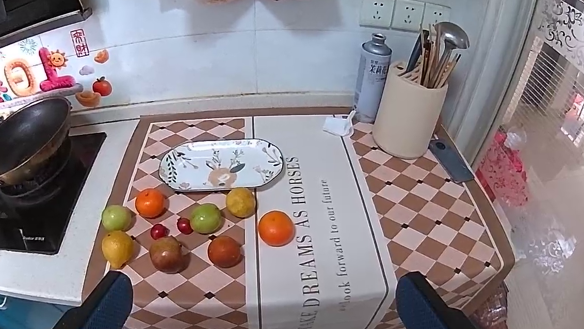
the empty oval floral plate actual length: 28.7 cm
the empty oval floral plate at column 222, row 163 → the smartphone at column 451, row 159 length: 58.5 cm
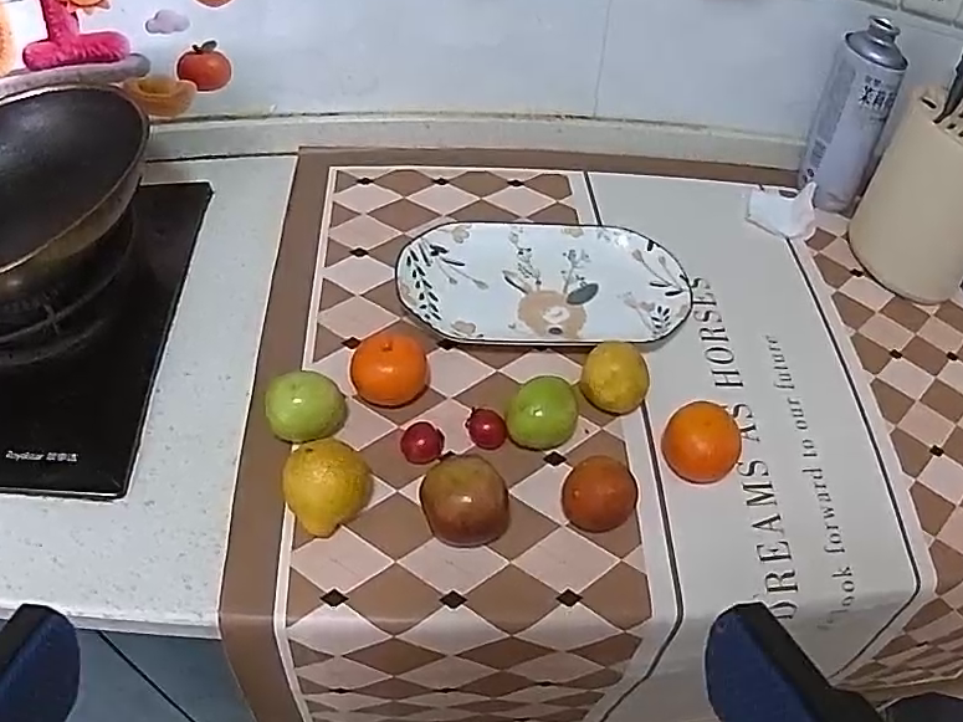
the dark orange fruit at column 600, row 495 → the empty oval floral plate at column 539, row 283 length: 25.0 cm
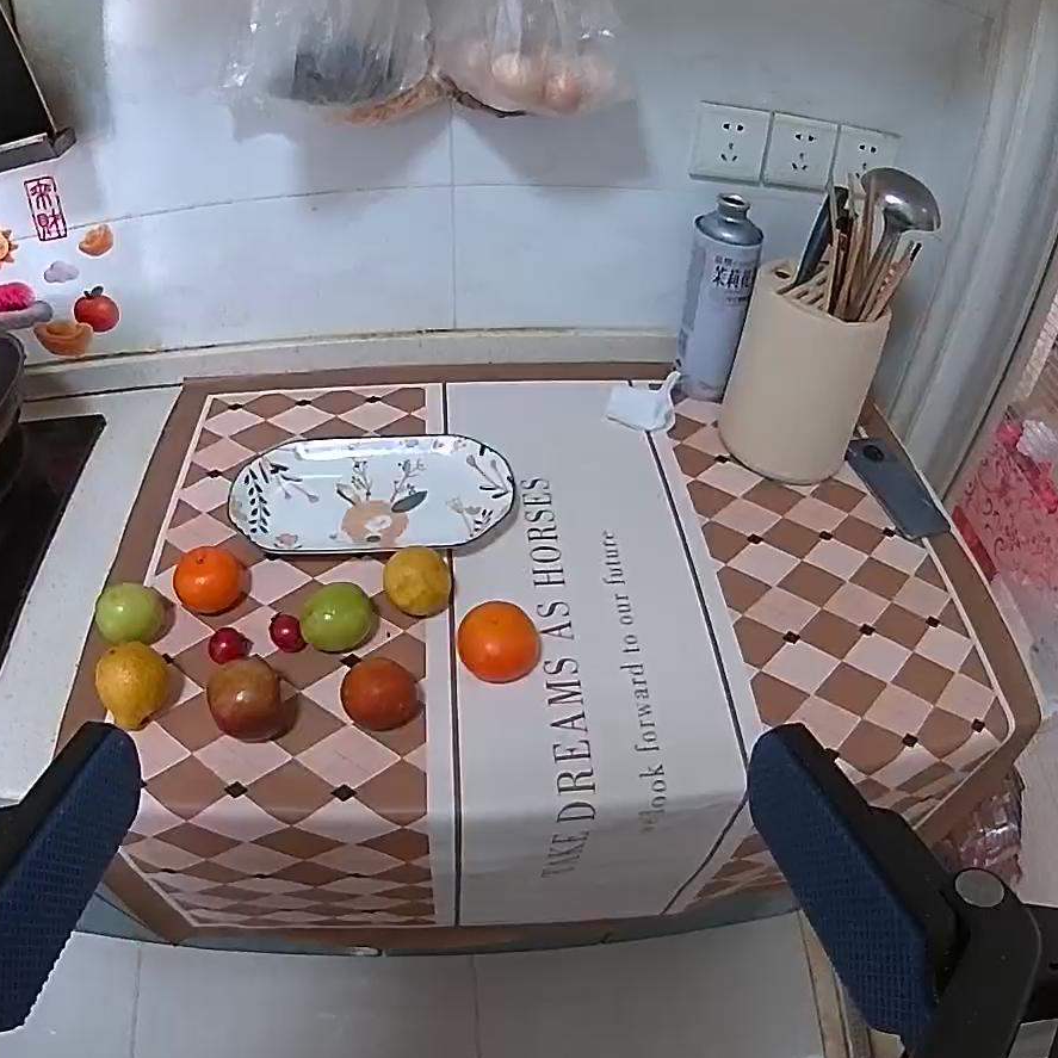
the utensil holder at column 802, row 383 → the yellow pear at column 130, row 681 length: 66.1 cm
